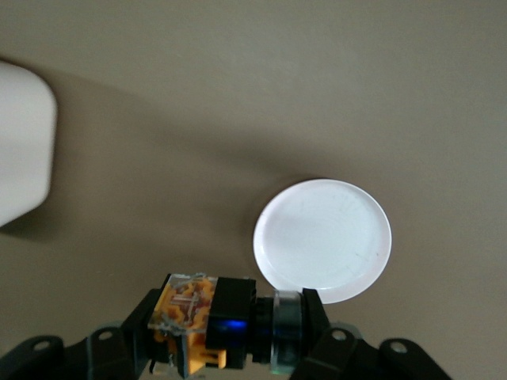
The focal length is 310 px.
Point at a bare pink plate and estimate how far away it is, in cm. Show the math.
Position in the image: (323, 237)
Endpoints: (257, 219), (388, 259)
Size in pixels = √((388 − 257)² + (259 − 219)²) = 137 px
Actual size ≈ 18.7 cm
Depth = focal length × actual size ÷ size in pixels = 310 × 18.7 ÷ 137 = 42.3 cm
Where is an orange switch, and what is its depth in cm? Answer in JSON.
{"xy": [204, 315], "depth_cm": 12.4}
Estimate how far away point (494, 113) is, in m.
0.374
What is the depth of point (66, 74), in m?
0.402
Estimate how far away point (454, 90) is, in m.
0.371
